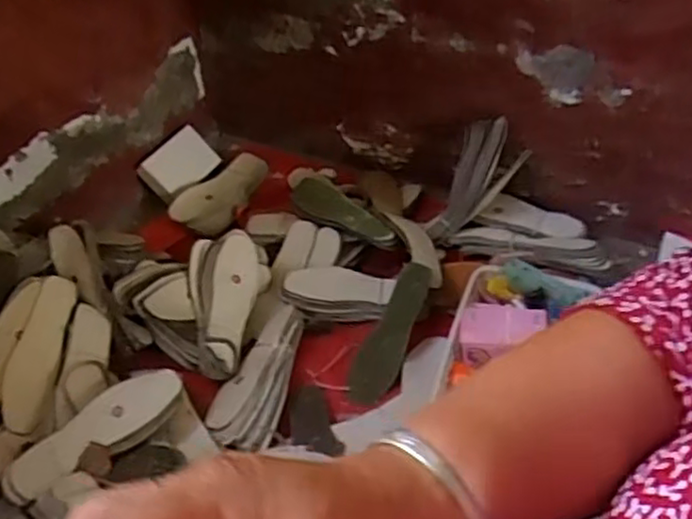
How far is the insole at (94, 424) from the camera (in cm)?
89.3
